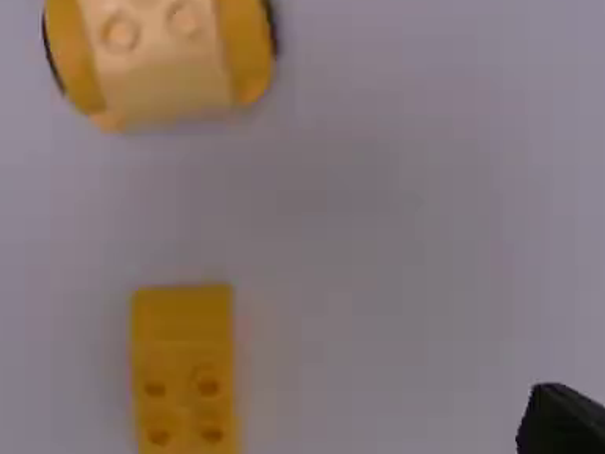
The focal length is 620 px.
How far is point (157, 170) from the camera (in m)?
0.18
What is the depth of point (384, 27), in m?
0.17
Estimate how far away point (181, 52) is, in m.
0.14
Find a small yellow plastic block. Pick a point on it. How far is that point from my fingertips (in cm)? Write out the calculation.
Where the fingertips would meet: pixel (232, 423), depth: about 9.5 cm
Small yellow plastic block: pixel (183, 355), depth: about 16.9 cm
Forward = object depth - fingertip depth = 16.9 - 9.5 = 7.4 cm
Right of the fingertips: about -1.3 cm
Down from the fingertips: about 0.9 cm
Straight-line distance = sqrt(forward^2 + right^2 + down^2) = sqrt(7.4^2 + (-1.3)^2 + 0.9^2) = 7.6 cm
